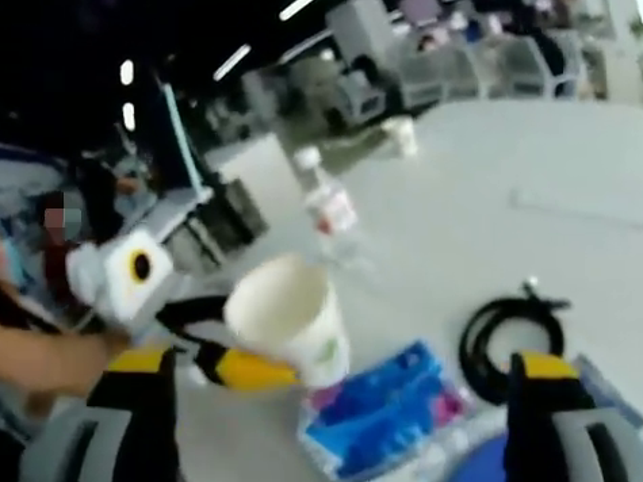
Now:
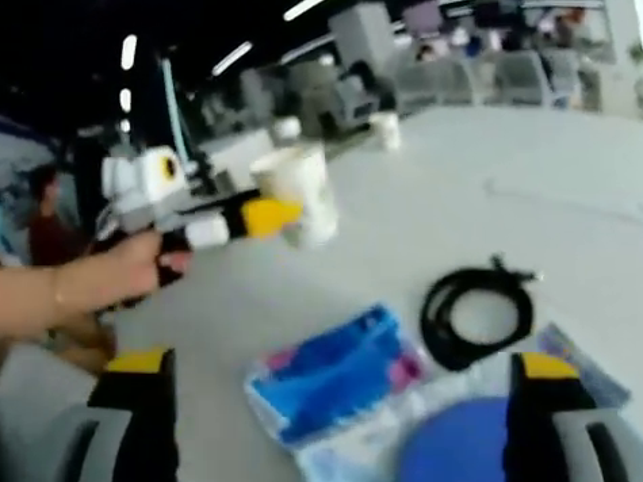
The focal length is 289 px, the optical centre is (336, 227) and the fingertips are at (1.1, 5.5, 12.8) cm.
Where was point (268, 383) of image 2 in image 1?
[321, 429]
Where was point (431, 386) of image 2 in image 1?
[473, 422]
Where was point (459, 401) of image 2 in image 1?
[498, 433]
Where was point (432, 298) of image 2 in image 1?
[469, 331]
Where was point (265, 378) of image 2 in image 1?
[317, 423]
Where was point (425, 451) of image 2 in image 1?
[469, 481]
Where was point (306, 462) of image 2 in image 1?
out of view
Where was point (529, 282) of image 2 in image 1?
[560, 310]
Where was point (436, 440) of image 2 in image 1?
[478, 471]
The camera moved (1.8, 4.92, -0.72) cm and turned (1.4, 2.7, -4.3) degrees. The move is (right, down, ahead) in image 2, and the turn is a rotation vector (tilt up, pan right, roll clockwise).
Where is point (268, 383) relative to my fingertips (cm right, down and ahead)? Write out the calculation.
Match in image 1: (321, 429)
Lens distortion: too large to triangulate
Estimated depth ≈ 19.3 cm
Right of the camera ≈ -5.2 cm
Down from the camera ≈ 12.0 cm
Offset = (right, down, depth) - fingertips = (-5.2, 12.0, 19.3) - (1.1, 5.5, 12.8) = (-6.3, 6.5, 6.5) cm
If I closed now, would that point be between the fingertips? no
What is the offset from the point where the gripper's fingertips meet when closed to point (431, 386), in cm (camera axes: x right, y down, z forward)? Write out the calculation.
Match in image 1: (473, 422)
Lens distortion: too large to triangulate
Estimated depth ≈ 17.1 cm
Right of the camera ≈ 6.6 cm
Down from the camera ≈ 11.1 cm
Offset = (right, down, depth) - fingertips = (6.6, 11.1, 17.1) - (1.1, 5.5, 12.8) = (5.5, 5.6, 4.3) cm
If I closed now, would that point be between the fingertips? no
